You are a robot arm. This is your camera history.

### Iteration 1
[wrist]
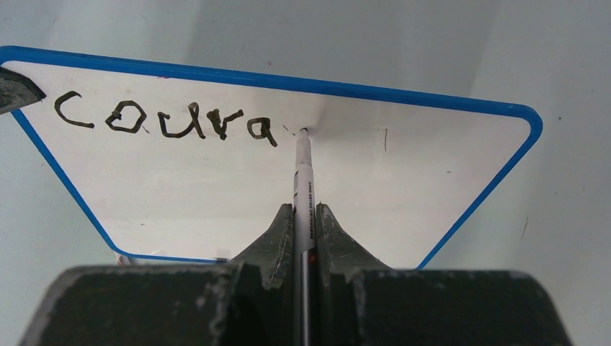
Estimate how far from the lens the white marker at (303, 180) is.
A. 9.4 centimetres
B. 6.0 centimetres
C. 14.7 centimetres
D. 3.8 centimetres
C

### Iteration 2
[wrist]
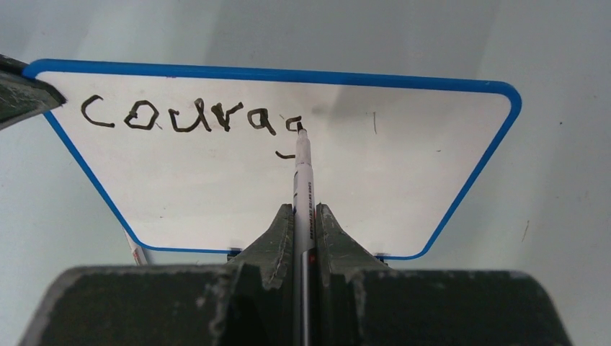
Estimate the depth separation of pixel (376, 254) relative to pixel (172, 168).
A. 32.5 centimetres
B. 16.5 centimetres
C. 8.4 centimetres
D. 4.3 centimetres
C
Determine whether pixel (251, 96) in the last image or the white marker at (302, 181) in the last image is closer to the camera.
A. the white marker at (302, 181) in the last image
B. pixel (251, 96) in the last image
A
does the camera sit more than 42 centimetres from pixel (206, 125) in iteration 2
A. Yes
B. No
B

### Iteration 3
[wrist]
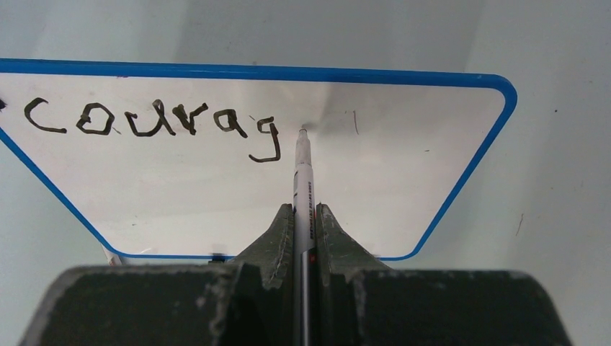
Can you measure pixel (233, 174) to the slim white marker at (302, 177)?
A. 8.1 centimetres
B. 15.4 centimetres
A
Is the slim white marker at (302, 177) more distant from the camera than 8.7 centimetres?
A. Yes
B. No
A
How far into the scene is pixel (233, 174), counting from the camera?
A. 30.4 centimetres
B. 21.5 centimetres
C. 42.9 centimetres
B

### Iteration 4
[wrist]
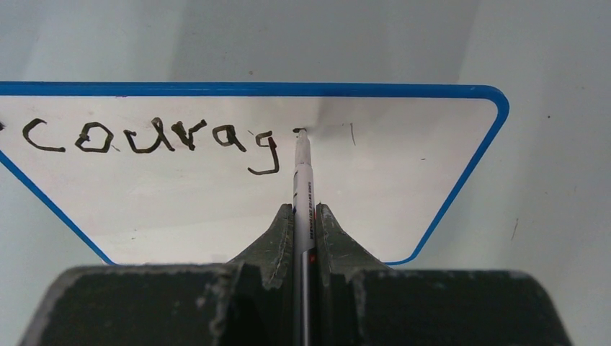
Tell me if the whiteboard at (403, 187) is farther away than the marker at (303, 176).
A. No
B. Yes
B
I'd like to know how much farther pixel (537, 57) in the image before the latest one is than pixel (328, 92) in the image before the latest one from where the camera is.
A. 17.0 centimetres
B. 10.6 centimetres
A
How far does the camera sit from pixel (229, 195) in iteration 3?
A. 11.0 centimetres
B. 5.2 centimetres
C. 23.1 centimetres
C

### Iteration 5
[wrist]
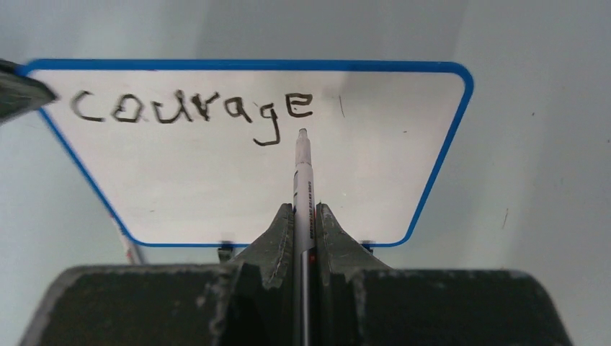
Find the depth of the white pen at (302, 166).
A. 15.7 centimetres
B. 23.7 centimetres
A
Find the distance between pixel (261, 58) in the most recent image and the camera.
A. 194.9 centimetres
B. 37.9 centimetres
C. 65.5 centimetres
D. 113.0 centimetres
B
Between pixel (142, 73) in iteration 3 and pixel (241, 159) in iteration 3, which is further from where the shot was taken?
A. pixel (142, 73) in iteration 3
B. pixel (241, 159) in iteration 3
B
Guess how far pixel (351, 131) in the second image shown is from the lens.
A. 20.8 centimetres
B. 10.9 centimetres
A
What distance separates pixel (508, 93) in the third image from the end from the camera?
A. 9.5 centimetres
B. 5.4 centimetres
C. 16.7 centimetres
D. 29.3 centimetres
C
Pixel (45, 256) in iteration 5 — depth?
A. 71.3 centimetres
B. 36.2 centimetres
B
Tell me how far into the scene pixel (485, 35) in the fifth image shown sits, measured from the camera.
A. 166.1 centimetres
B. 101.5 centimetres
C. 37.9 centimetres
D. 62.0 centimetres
C
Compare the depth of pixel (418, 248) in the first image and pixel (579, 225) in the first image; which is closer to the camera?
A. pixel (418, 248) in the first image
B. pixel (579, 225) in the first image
A
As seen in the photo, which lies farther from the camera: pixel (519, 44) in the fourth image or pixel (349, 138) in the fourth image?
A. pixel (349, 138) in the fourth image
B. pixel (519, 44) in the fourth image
B
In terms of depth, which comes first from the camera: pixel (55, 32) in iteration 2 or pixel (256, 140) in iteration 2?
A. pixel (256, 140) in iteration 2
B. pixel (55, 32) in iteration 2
A
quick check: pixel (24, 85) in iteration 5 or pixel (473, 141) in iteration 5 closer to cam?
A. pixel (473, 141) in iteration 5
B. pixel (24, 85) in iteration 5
B
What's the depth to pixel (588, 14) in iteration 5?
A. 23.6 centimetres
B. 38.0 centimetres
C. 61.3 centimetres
B
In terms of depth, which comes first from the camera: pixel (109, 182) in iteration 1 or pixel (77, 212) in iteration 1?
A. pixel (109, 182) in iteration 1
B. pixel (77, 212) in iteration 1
A
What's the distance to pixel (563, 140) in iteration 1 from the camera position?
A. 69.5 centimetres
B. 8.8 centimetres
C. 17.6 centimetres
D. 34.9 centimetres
D
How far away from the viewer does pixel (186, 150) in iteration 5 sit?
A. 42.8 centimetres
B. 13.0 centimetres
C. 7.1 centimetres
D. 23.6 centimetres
D
